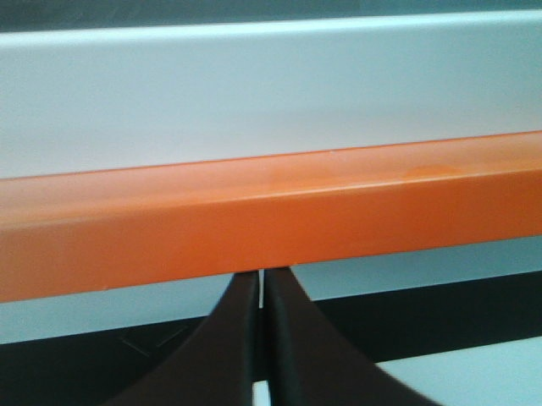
* **the point at (47, 62) depth:** 10.7 centimeters.
* **depth to the point at (276, 381):** 8.1 centimeters.
* **lens-to-point at (273, 326) distance:** 9.4 centimeters.
